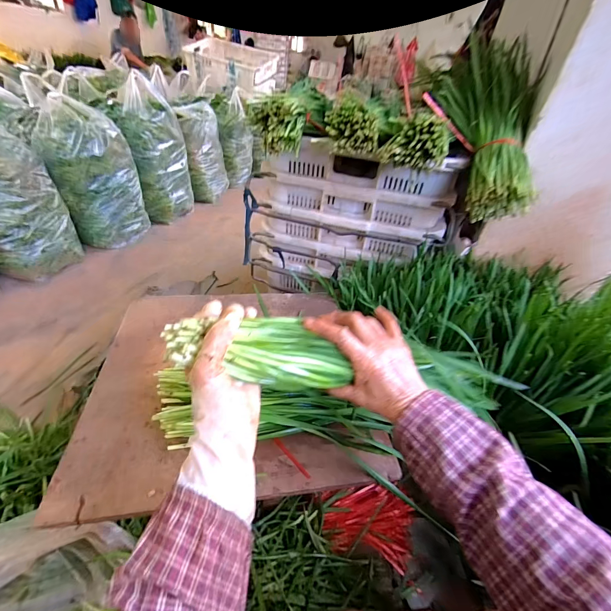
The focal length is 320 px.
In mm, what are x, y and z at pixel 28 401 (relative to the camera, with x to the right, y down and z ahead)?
(-731, 254, 838)

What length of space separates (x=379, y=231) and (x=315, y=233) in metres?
0.162

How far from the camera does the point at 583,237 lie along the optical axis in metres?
0.641

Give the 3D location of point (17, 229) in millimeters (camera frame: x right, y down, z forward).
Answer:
(-1002, -265, 1104)

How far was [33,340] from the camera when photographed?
3.406ft

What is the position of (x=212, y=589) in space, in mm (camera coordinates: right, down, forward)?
(-66, 204, 228)

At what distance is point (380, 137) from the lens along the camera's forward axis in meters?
0.645

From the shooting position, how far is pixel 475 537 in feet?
0.964

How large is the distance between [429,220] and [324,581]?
0.756 m

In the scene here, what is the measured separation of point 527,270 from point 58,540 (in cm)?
94.3

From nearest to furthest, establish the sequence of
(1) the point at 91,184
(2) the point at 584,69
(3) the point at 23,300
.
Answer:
(2) the point at 584,69
(3) the point at 23,300
(1) the point at 91,184

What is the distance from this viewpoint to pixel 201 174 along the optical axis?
1.823 m

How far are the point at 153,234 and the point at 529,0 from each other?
157.3 cm

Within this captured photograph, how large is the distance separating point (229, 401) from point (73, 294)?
1.244 m

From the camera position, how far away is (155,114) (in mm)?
1430

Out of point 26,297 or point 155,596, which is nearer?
point 155,596

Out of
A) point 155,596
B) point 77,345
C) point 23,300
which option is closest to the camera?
point 155,596

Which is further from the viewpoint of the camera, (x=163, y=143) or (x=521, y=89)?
(x=163, y=143)

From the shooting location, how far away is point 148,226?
153.3 centimetres

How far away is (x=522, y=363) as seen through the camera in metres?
0.566

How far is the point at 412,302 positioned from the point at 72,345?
1058 mm

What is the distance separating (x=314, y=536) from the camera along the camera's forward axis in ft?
2.023

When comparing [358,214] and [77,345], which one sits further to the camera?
[77,345]
